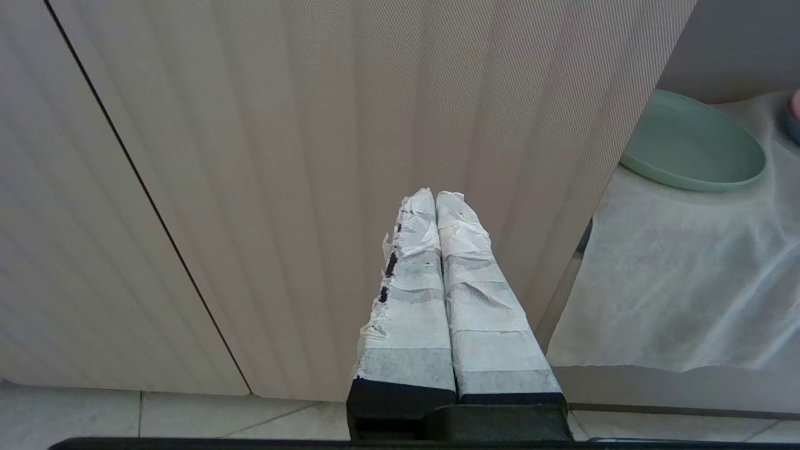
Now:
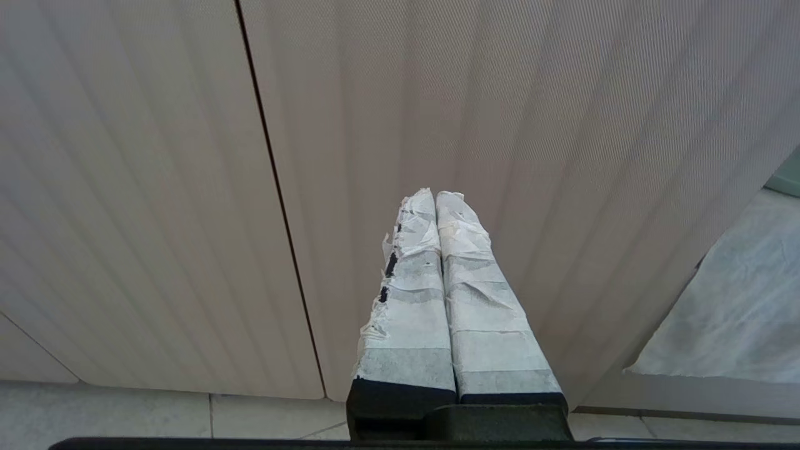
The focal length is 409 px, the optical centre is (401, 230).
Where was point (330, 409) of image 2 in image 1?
[260, 405]
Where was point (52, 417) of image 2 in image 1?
out of view
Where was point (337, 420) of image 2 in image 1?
[266, 417]
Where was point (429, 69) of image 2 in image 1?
[245, 62]
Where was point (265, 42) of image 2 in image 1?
[77, 36]
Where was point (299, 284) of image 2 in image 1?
[187, 279]
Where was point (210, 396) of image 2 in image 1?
[141, 394]
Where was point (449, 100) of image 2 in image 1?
[274, 93]
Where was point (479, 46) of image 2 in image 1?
[286, 38]
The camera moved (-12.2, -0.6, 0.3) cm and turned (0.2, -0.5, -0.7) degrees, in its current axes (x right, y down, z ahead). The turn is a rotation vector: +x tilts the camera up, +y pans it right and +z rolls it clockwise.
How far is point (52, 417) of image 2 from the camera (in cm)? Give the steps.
Same point in image 1: out of view, so can't triangulate
Estimated depth ≈ 69.1 cm
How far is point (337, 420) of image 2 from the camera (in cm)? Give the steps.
Same point in image 1: (266, 417)
Lens distortion: small
With the camera's turn undone = (266, 417) rotated by (-0.2, 0.5, 0.7) degrees = (267, 417)
Shift in x = 267 − 337 = -70 px
Pixels from centre = 267 − 401 = -134 px
Depth = (focal length × move right − pixels from centre × move ahead) ÷ shift = (409 × (-12.2) − (-134) × 0.3) ÷ (-70) = (-4989.8 − (-40.2)) ÷ (-70) = -4949.6 ÷ (-70) = 70.7 cm
